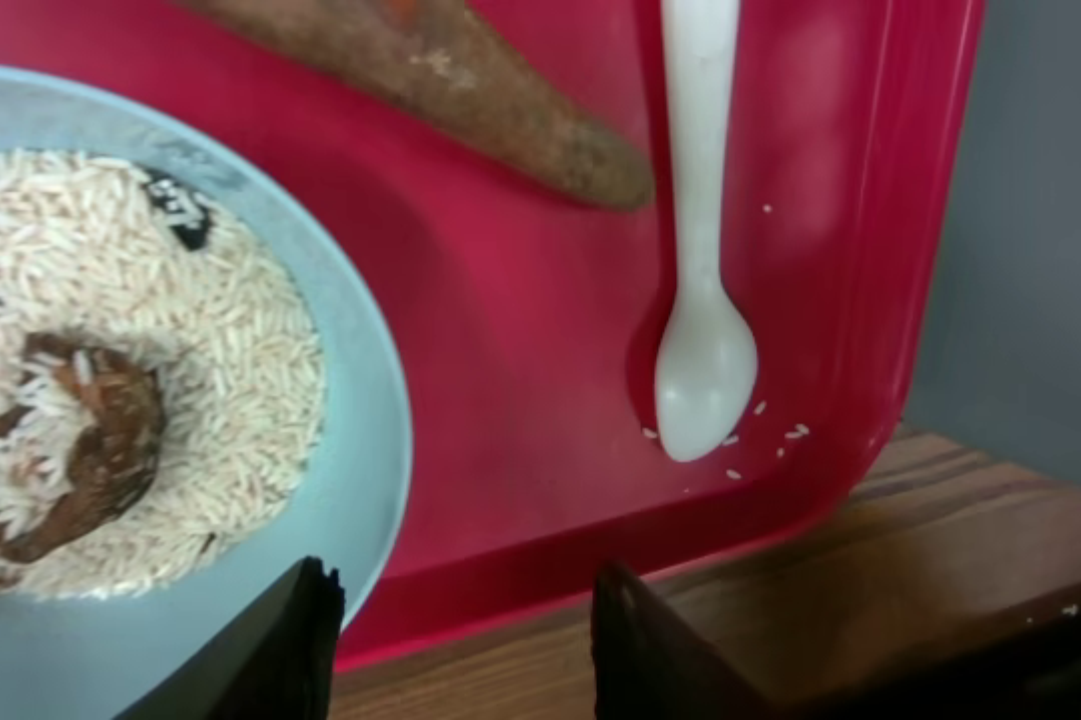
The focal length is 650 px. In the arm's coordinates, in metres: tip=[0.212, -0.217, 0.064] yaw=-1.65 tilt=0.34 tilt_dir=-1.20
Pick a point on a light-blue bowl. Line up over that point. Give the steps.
Light-blue bowl: at (355, 431)
Where the gripper would land: (371, 409)
Error right in the picture ≈ -0.007 m
Error up in the picture ≈ 0.005 m (measured parallel to the ground, though from here the point appears below the landing spot)
Picture right, in the arm's axes = (cos(yaw), sin(yaw)) = (cos(-1.65), sin(-1.65)) = (-0.079, -0.997)
Picture up, in the arm's axes = (-sin(yaw), cos(yaw)) = (0.997, -0.079)
Move = error right × picture right + error up × picture up = -0.007 × (-0.079, -0.997) + 0.005 × (0.997, -0.079) = (0.006, 0.007) m
Target = tip + move = (0.212, -0.217) + (0.006, 0.007) = (0.218, -0.210) m
Length of the move = √(0.006² + 0.007²) = 0.009 m
Lined up already (within 0.02 m)? 0.009 < 0.02, so yes
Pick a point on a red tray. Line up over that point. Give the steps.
Red tray: at (525, 401)
Where the gripper would land: (371, 409)
Error right in the picture ≈ 0.041 m
Error up in the picture ≈ -0.003 m
Picture right, in the arm's axes = (cos(yaw), sin(yaw)) = (cos(-1.65), sin(-1.65)) = (-0.079, -0.997)
Picture up, in the arm's axes = (-sin(yaw), cos(yaw)) = (0.997, -0.079)
Move = error right × picture right + error up × picture up = 0.041 × (-0.079, -0.997) + (-0.003) × (0.997, -0.079) = (-0.006, -0.041) m
Target = tip + move = (0.212, -0.217) + (-0.006, -0.041) = (0.206, -0.258) m
Length of the move = √((-0.006)² + (-0.041)²) = 0.041 m
Lined up already (within 0.02 m)? 0.041 ≥ 0.02, so no
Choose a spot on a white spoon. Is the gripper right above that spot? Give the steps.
White spoon: at (705, 301)
Where the gripper would land: (371, 409)
Error right in the picture ≈ 0.089 m
Error up in the picture ≈ 0.024 m
Picture right, in the arm's axes = (cos(yaw), sin(yaw)) = (cos(-1.65), sin(-1.65)) = (-0.079, -0.997)
Picture up, in the arm's axes = (-sin(yaw), cos(yaw)) = (0.997, -0.079)
Move = error right × picture right + error up × picture up = 0.089 × (-0.079, -0.997) + 0.024 × (0.997, -0.079) = (0.017, -0.091) m
Target = tip + move = (0.212, -0.217) + (0.017, -0.091) = (0.229, -0.308) m
Length of the move = √(0.017² + (-0.091)²) = 0.093 m
Lined up (within 0.02 m)? 0.093 ≥ 0.02, so no
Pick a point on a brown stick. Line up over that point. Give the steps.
Brown stick: at (465, 81)
Where the gripper would land: (371, 409)
Error right in the picture ≈ 0.015 m
Error up in the picture ≈ 0.074 m
Picture right, in the arm's axes = (cos(yaw), sin(yaw)) = (cos(-1.65), sin(-1.65)) = (-0.079, -0.997)
Picture up, in the arm's axes = (-sin(yaw), cos(yaw)) = (0.997, -0.079)
Move = error right × picture right + error up × picture up = 0.015 × (-0.079, -0.997) + 0.074 × (0.997, -0.079) = (0.073, -0.021) m
Target = tip + move = (0.212, -0.217) + (0.073, -0.021) = (0.285, -0.238) m
Length of the move = √(0.073² + (-0.021)²) = 0.076 m
Lined up already (within 0.02 m)? 0.076 ≥ 0.02, so no
